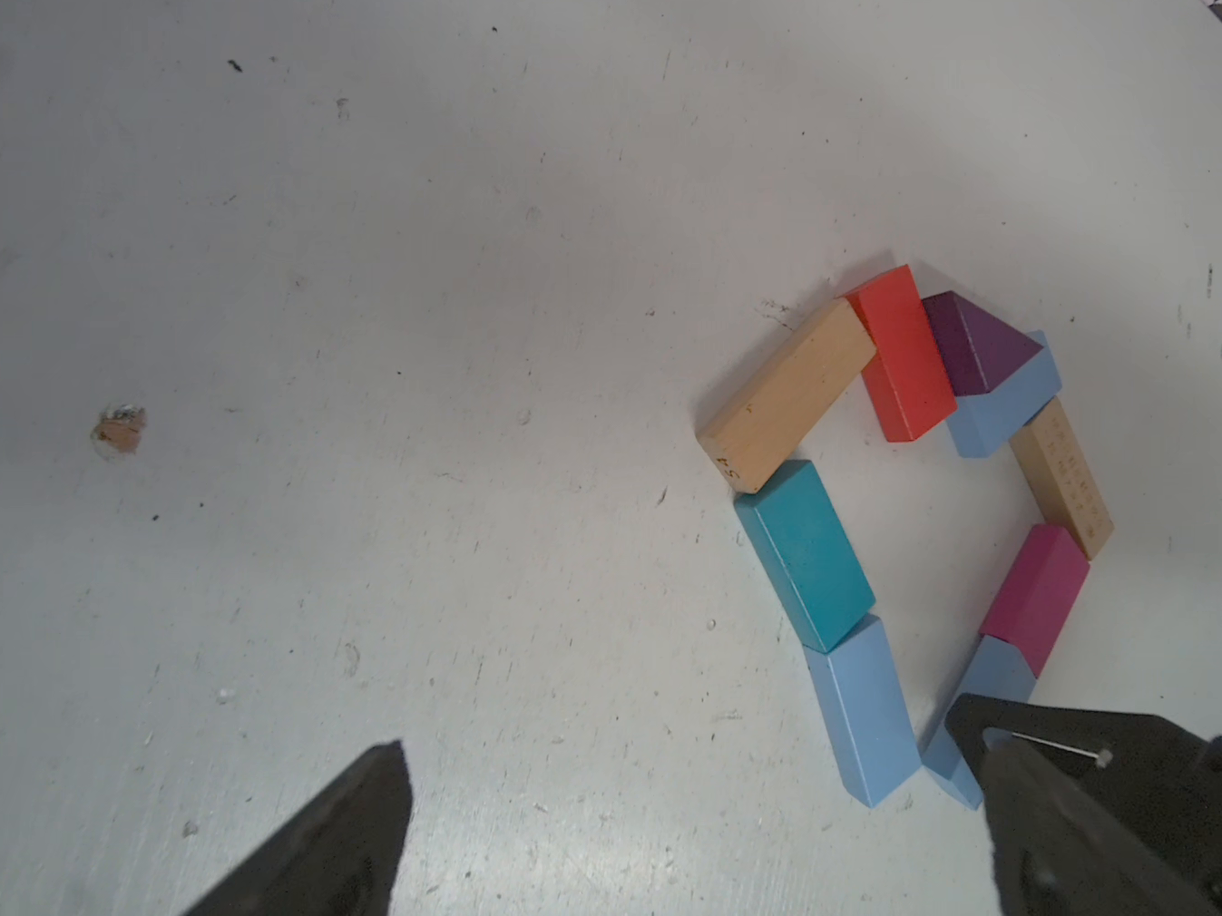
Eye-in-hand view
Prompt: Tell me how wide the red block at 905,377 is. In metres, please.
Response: 0.03 m

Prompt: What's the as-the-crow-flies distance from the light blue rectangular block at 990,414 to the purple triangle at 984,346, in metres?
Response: 0.03 m

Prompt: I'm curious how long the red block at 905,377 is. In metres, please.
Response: 0.06 m

